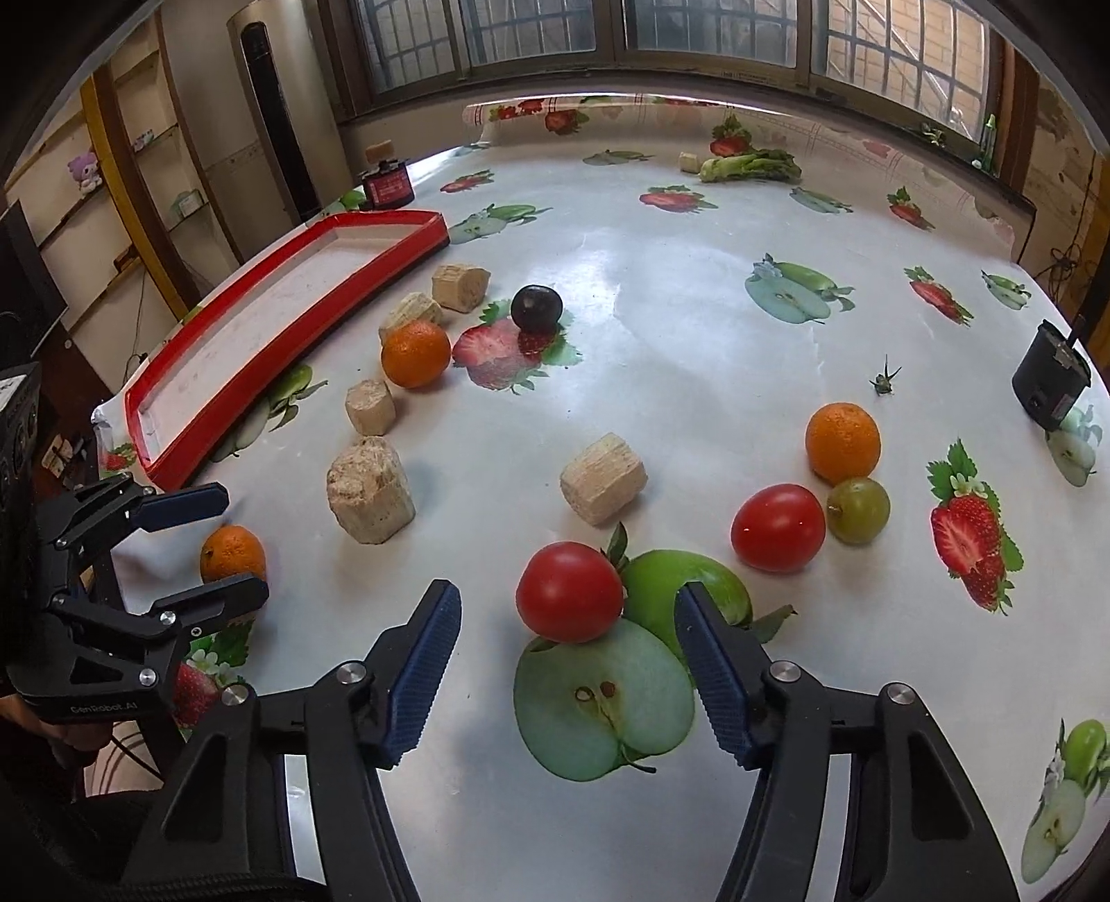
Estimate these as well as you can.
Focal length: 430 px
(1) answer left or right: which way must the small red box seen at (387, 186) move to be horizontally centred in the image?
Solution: Right
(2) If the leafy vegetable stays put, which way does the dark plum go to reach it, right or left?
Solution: Right
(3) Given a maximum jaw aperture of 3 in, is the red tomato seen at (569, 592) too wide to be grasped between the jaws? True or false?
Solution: False
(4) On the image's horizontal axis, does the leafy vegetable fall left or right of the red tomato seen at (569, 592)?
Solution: Right
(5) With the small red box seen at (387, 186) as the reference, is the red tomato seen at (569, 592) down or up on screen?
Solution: Down
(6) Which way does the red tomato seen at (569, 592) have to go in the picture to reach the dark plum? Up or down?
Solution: Up
